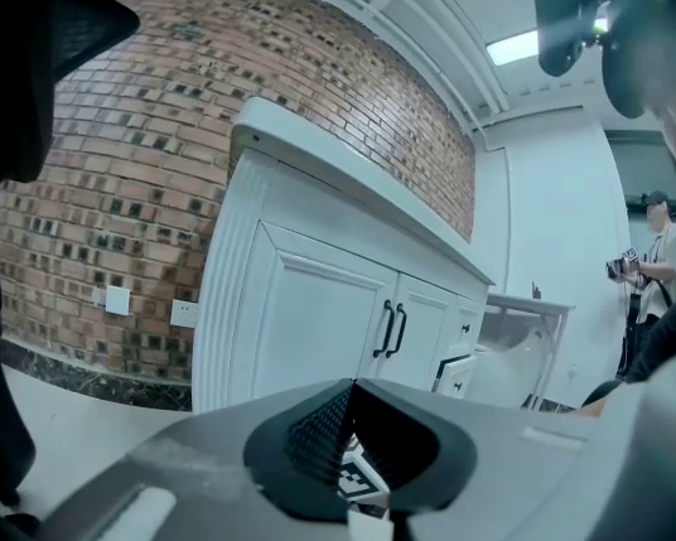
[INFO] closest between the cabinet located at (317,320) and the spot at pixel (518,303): The cabinet located at (317,320).
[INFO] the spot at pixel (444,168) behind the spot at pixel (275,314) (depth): 105.2 centimeters.
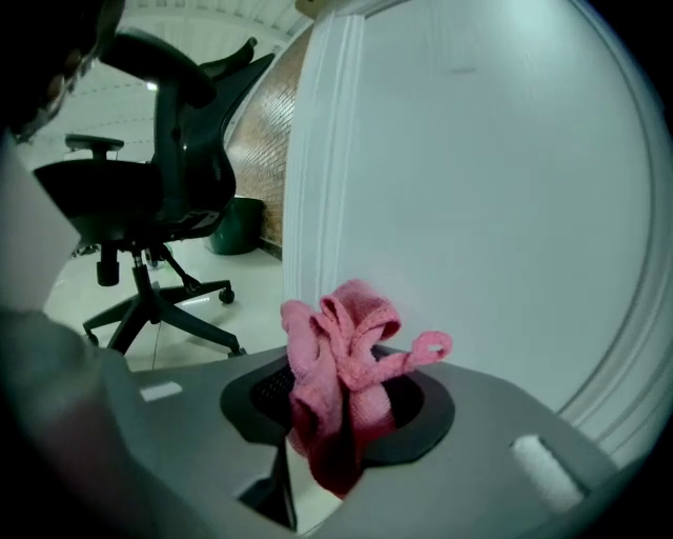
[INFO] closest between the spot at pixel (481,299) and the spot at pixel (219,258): The spot at pixel (481,299).
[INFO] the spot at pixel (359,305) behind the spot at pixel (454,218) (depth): 3.2 centimeters.
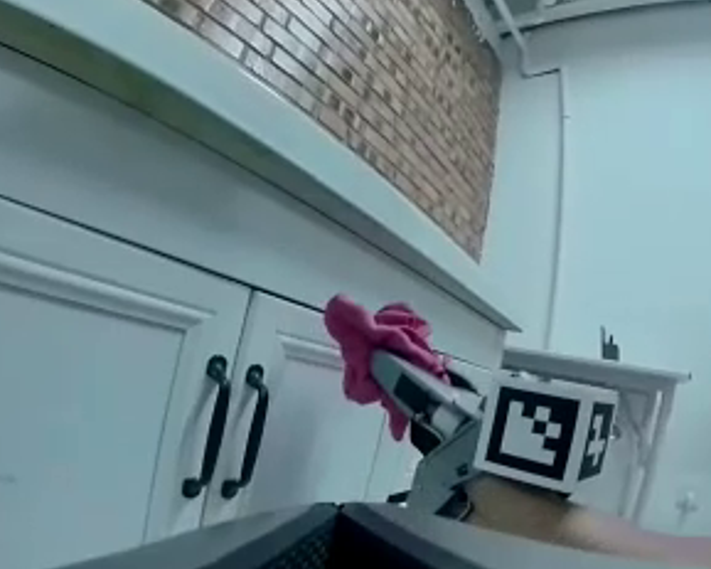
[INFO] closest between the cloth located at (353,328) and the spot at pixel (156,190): The spot at pixel (156,190).
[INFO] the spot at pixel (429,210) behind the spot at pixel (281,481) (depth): 110.0 centimeters.
